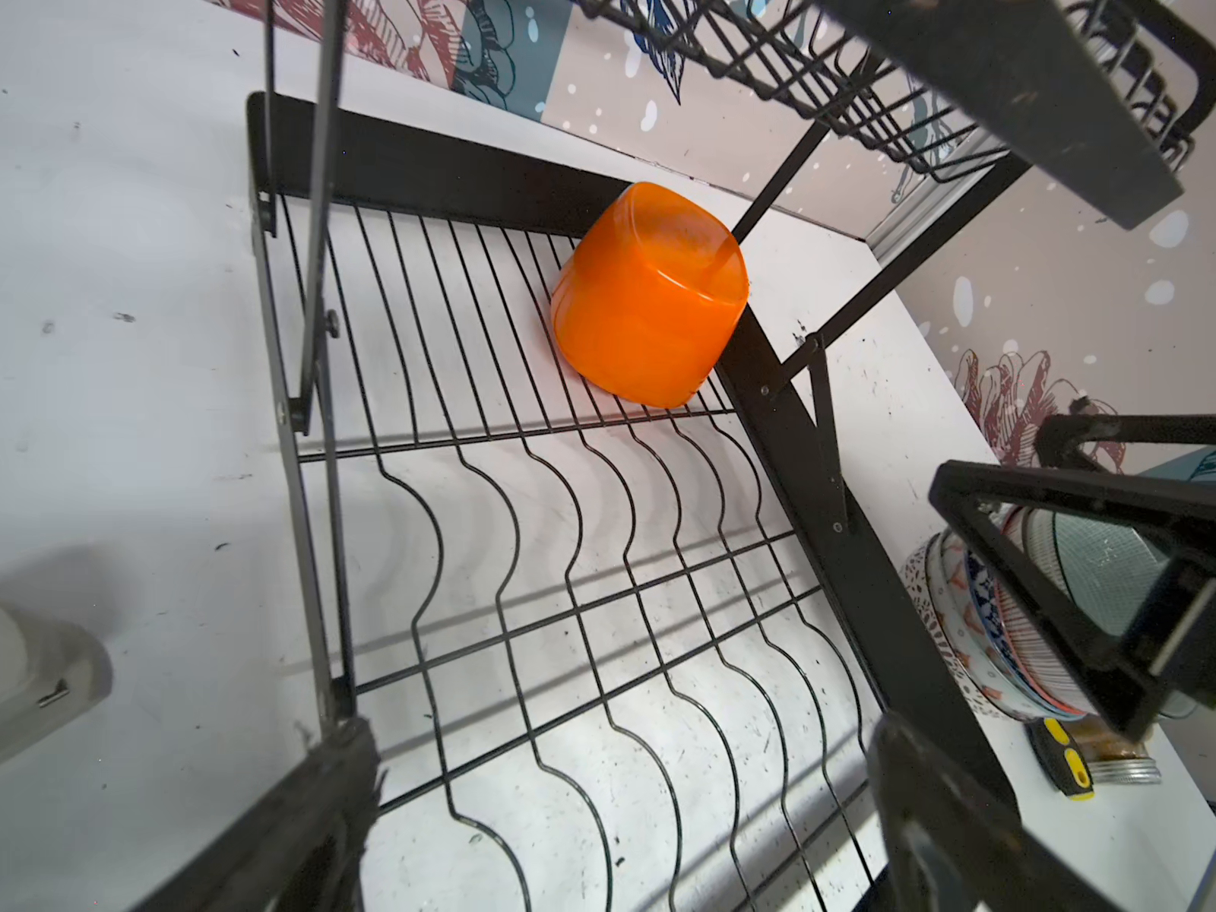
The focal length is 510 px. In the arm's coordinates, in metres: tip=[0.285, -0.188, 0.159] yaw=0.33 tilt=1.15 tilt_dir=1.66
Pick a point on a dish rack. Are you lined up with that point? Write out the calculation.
Dish rack: pixel (620, 638)
Spot straight below the gripper: (435, 796)
Gap right in the image ≈ 0.077 m
Gap up in the image ≈ 0.064 m
Image right, in the arm's axes = (cos(yaw), sin(yaw)) = (cos(0.33), sin(0.33)) = (0.946, 0.324)
Image up, in the arm's axes = (-sin(yaw), cos(yaw)) = (-0.324, 0.946)
Move = gap right × image right + gap up × image up = 0.077 × (0.946, 0.324) + 0.064 × (-0.324, 0.946) = (0.052, 0.085) m
Target = tip + move = (0.285, -0.188) + (0.052, 0.085) = (0.337, -0.103) m
Distance to move = √(0.052² + 0.085²) = 0.100 m
Lined up (within 0.02 m)? 0.100 ≥ 0.02, so no
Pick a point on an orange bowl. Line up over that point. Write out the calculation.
Orange bowl: pixel (650, 292)
Spot straight below the gripper: (435, 796)
Gap right in the image ≈ 0.049 m
Gap up in the image ≈ 0.204 m
Image right, in the arm's axes = (cos(yaw), sin(yaw)) = (cos(0.33), sin(0.33)) = (0.946, 0.324)
Image up, in the arm's axes = (-sin(yaw), cos(yaw)) = (-0.324, 0.946)
Move = gap right × image right + gap up × image up = 0.049 × (0.946, 0.324) + 0.204 × (-0.324, 0.946) = (-0.020, 0.209) m
Target = tip + move = (0.285, -0.188) + (-0.020, 0.209) = (0.265, 0.021) m
Distance to move = √((-0.020)² + 0.209²) = 0.210 m
Already lined up (within 0.02 m)? 0.210 ≥ 0.02, so no
